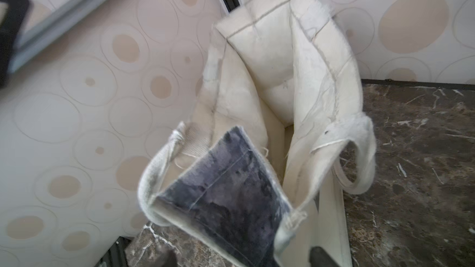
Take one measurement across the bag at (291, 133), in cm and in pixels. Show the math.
Actual span ≈ 25.1 cm
Edges: (230, 261), (340, 31)
Span in the image = sqrt((340 - 230)^2 + (261 - 31)^2) = 255 px
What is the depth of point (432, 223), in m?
0.257
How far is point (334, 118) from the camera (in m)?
0.167
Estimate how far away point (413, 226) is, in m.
0.265
